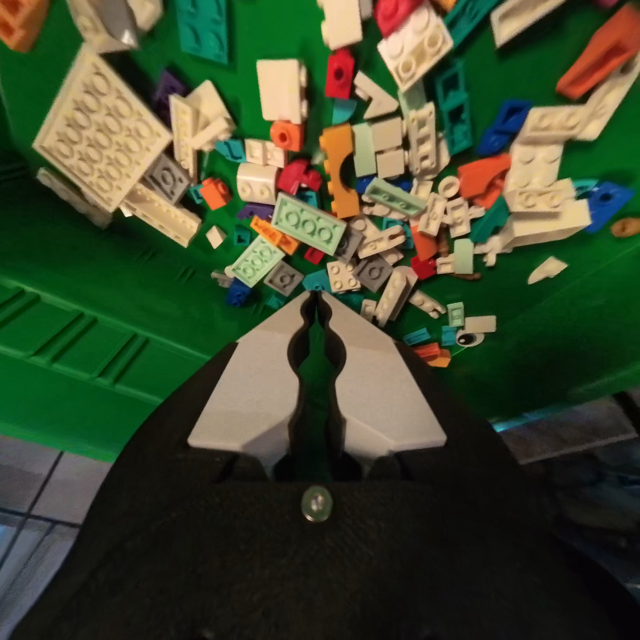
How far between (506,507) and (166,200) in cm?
15.7

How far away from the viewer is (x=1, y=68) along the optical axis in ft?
0.34

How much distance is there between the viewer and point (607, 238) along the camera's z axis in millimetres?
119

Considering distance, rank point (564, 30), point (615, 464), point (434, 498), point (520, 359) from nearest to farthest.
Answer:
point (434, 498)
point (564, 30)
point (520, 359)
point (615, 464)

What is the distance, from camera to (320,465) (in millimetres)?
138

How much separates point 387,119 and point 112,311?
0.479ft

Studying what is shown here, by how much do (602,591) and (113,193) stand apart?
0.35 meters

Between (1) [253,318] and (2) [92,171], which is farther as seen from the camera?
(1) [253,318]

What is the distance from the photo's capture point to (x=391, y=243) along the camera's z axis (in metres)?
0.12

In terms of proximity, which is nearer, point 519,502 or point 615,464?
point 519,502

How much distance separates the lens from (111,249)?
0.476ft

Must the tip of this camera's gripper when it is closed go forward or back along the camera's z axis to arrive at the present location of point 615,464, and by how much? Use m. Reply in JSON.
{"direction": "forward", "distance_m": 1.461}

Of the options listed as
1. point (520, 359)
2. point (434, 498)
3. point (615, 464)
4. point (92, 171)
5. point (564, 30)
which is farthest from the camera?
point (615, 464)

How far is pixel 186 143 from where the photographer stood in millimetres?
107

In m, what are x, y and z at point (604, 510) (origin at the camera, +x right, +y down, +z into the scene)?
(1.750, 1.171, 1.653)

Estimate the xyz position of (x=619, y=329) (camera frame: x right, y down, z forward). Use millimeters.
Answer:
(127, 4, 114)

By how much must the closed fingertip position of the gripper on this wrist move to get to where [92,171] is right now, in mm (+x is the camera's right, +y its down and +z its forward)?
(-95, -47, -40)

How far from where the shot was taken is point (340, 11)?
7.7 centimetres

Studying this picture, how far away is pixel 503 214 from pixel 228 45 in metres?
0.12

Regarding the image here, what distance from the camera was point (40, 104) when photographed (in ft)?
0.36

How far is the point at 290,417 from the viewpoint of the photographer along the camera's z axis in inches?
2.75

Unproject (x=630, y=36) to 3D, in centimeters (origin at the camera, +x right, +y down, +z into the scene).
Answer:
(8.3, -7.6, 7.2)

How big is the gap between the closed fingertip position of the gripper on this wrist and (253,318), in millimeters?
47

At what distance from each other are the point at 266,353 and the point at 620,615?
0.25 m

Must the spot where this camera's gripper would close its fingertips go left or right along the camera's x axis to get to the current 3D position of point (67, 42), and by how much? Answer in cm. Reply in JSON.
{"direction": "left", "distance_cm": 9.0}

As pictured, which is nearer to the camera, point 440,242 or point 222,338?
point 440,242

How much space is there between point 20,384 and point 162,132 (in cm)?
11.0
